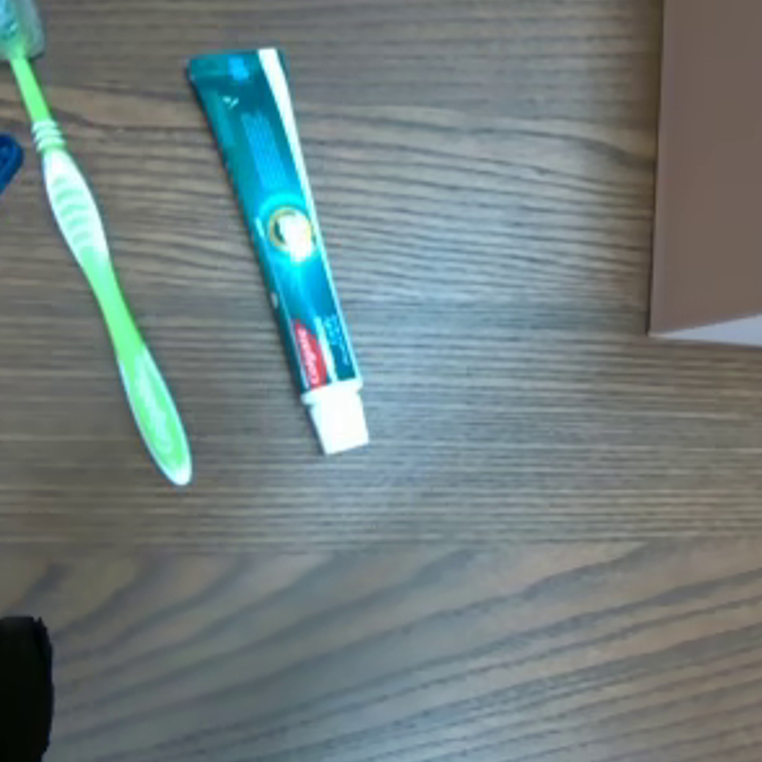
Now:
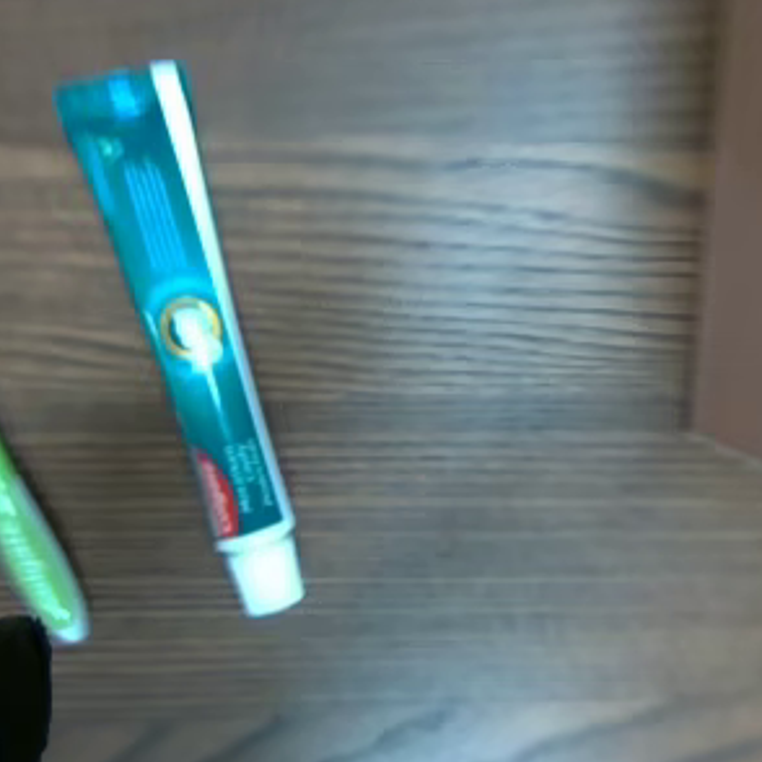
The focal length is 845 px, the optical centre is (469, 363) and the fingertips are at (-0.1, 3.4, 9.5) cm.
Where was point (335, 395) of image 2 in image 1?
[389, 296]
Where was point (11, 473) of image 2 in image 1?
[140, 342]
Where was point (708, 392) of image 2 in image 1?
[661, 299]
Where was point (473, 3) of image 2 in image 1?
[487, 19]
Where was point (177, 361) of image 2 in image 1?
[279, 253]
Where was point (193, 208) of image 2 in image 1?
[290, 146]
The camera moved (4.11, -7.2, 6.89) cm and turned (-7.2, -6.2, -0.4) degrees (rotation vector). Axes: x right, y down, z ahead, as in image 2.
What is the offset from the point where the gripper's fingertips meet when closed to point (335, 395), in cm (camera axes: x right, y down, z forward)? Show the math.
In image 1: (389, 296)
Lens distortion: small
With the camera's turn undone = (389, 296) rotated by (7.2, 6.2, 0.4) degrees = (481, 188)
Parallax in y = 188 - 395 = -207 px
Pixels from centre = 188 - 363 = -175 px
Depth = (focal length * move down - pixels from centre * move ahead) / parallax = (845 * (-7.2) - (-175) * 6.89) / (-207) = (-6084 - (-1205.75)) / (-207) = -4878.25 / (-207) = 23.6 cm
Right of the camera = (x - centre x) * depth / focal length = (335 - 469) * 23.6 / 845 = -3.7 cm
Down from the camera = (y - centre y) * depth / focal length = (395 - 363) * 23.6 / 845 = 0.9 cm
From the fingertips = (right, down, depth) - fingertips = (-3.7, 0.9, 23.6) - (-0.1, 3.4, 9.5) = (-3.6, -2.5, 14.1) cm
Is that point where the fingertips would close? no
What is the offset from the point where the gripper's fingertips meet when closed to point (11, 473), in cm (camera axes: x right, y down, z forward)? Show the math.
In image 1: (140, 342)
Lens distortion: small
With the camera's turn undone = (140, 342) rotated by (7.2, 6.2, 0.4) degrees = (239, 235)
Parallax in y = 235 - 473 = -238 px
Pixels from centre = 235 - 363 = -128 px
Depth = (focal length * move down - pixels from centre * move ahead) / parallax = (845 * (-7.2) - (-128) * 6.89) / (-238) = (-6084 - (-881.92)) / (-238) = -5202.08 / (-238) = 21.9 cm
Right of the camera = (x - centre x) * depth / focal length = (11 - 469) * 21.9 / 845 = -11.9 cm
Down from the camera = (y - centre y) * depth / focal length = (473 - 363) * 21.9 / 845 = 2.9 cm
From the fingertips = (right, down, depth) - fingertips = (-11.9, 2.9, 21.9) - (-0.1, 3.4, 9.5) = (-11.8, -0.5, 12.4) cm
Is that point where the fingertips would close? no
